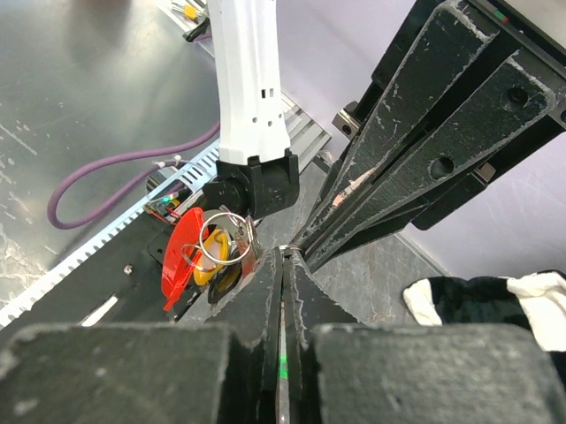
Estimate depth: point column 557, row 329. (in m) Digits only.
0.502
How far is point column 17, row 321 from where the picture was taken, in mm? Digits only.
349
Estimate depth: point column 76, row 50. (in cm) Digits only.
52.8
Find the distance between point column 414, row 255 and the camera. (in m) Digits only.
0.674
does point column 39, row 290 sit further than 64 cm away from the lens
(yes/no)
No.
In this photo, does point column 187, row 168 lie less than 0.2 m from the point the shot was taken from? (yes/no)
No.
